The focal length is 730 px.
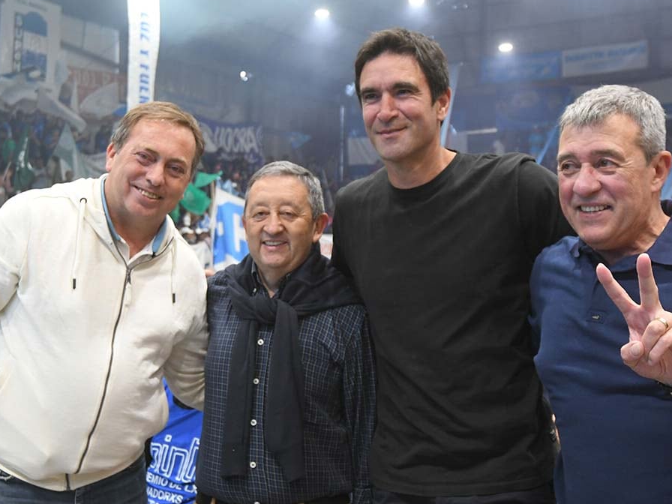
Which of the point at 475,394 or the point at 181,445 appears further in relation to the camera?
the point at 181,445

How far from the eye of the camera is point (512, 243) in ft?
5.25

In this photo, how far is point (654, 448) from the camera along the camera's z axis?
1.27 metres

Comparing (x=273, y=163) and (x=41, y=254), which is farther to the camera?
(x=273, y=163)

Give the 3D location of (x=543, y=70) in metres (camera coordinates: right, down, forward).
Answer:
(4.34, -3.80, 15.68)

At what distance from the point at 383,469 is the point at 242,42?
585 inches

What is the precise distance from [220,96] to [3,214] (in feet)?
47.4

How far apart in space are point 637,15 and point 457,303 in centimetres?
1524

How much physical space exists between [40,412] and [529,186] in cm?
115

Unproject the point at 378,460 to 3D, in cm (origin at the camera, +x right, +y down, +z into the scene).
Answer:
(10, 47, 165)

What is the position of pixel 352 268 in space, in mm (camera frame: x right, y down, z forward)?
(41, 40, 1816)

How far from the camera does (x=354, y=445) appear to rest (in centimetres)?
177

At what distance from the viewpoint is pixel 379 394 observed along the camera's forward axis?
1729mm

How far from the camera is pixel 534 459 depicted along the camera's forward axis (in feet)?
5.08

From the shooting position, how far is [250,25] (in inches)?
579

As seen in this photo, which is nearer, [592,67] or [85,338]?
[85,338]

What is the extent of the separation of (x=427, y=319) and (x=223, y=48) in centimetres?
1464

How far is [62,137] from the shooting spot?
1161cm

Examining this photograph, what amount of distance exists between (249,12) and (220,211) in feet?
34.2

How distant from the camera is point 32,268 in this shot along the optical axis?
5.10 feet

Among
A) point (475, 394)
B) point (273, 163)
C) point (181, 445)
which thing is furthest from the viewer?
point (181, 445)

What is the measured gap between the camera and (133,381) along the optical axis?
62.9 inches

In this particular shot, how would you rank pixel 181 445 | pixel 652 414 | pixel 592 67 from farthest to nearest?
pixel 592 67 > pixel 181 445 > pixel 652 414
